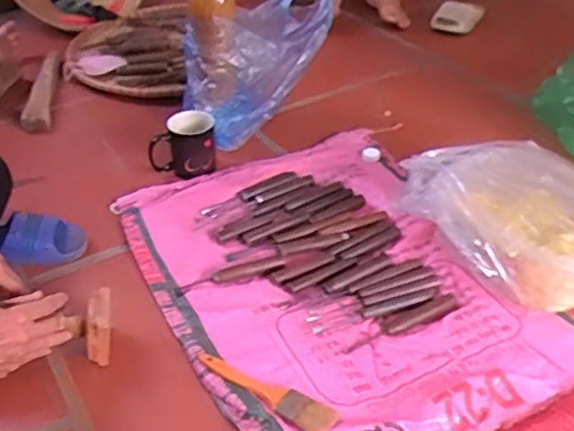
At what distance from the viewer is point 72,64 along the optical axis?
4.173 ft

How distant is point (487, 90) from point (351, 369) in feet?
2.396

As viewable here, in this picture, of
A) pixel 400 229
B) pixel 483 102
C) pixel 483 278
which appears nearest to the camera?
pixel 483 278

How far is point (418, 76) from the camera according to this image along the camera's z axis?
1.319m

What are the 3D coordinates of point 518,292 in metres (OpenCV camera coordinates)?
(0.297, 0.100, 0.875)

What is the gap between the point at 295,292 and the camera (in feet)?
2.942

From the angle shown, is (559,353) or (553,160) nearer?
(559,353)

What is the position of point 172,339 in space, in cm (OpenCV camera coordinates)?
(-14.7, 15.9, 82.7)

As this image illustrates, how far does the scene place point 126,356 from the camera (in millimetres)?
809

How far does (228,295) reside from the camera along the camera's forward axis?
89.5 centimetres

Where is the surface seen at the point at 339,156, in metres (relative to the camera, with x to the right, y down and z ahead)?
(0.090, -0.102, 1.148)

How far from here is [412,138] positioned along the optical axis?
1.213 meters

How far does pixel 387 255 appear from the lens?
3.121 feet

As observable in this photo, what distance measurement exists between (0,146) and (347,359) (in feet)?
2.304

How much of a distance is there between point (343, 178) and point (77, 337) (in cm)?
51.4

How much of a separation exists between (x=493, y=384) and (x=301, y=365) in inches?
8.77

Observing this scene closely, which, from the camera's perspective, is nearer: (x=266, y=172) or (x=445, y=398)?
(x=445, y=398)

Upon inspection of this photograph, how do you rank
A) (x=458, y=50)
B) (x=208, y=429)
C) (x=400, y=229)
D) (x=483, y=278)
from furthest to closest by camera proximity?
(x=458, y=50), (x=400, y=229), (x=483, y=278), (x=208, y=429)

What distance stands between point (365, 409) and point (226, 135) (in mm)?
550

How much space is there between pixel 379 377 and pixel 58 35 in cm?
107.9

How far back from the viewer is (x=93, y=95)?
1.278 metres

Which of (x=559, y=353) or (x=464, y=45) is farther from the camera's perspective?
(x=464, y=45)

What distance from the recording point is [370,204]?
1.046m
